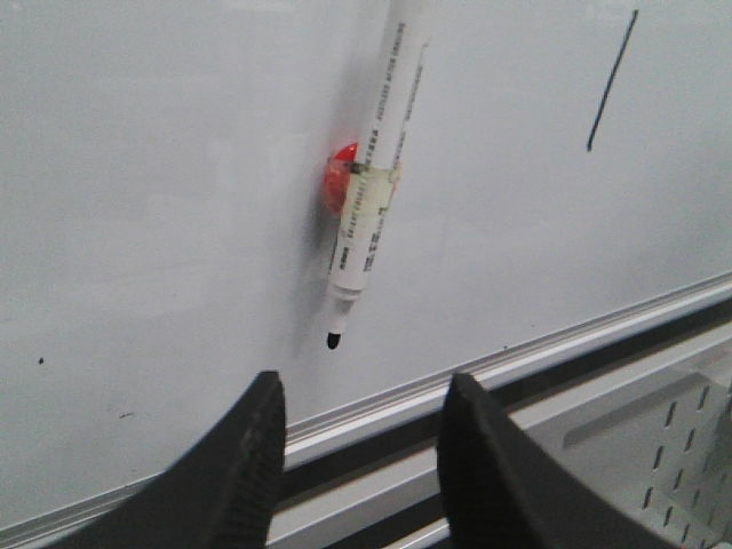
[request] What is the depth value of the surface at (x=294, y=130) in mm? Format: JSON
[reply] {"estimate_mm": 202}
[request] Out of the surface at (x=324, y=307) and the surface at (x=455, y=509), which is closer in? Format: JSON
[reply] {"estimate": "surface at (x=455, y=509)"}
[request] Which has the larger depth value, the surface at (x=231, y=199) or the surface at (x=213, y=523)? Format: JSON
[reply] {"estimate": "surface at (x=231, y=199)"}
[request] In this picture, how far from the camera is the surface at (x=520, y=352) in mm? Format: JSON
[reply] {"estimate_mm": 305}
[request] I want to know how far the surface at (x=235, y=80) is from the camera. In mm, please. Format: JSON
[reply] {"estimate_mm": 187}
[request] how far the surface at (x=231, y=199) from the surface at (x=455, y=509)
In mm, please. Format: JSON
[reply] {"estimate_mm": 135}
